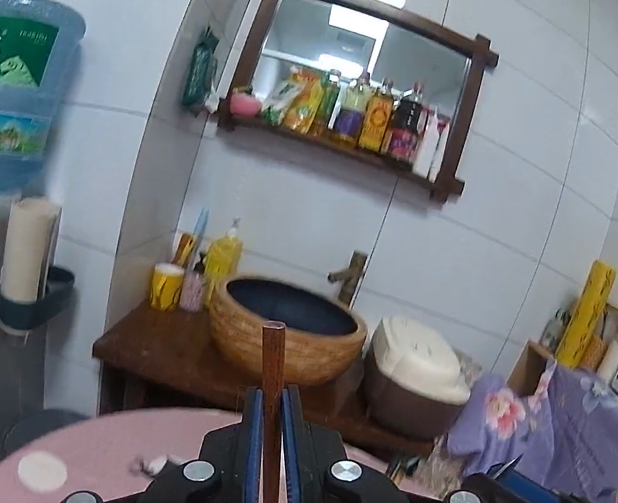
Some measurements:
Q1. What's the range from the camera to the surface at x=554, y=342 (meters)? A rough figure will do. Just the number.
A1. 1.13

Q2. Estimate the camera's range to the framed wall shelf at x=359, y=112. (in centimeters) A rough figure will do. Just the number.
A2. 100

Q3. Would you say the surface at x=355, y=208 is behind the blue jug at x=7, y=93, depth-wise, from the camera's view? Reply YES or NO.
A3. YES

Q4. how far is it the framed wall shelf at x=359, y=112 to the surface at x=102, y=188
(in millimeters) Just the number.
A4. 682

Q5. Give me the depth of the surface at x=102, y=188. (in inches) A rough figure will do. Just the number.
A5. 28

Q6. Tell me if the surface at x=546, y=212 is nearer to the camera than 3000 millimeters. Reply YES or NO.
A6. YES

